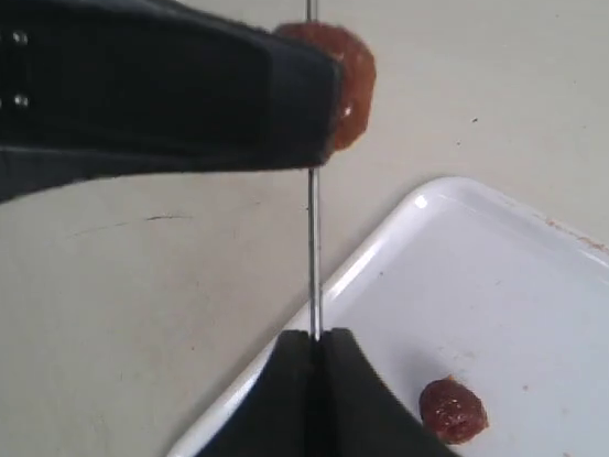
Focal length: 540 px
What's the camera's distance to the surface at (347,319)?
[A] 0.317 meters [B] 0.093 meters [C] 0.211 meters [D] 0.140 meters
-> A
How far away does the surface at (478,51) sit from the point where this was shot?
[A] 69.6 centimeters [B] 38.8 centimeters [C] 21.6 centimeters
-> B
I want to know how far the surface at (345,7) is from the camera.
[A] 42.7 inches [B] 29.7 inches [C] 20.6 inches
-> C
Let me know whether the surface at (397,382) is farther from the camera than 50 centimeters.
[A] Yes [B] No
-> B
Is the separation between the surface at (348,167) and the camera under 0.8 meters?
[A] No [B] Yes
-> B
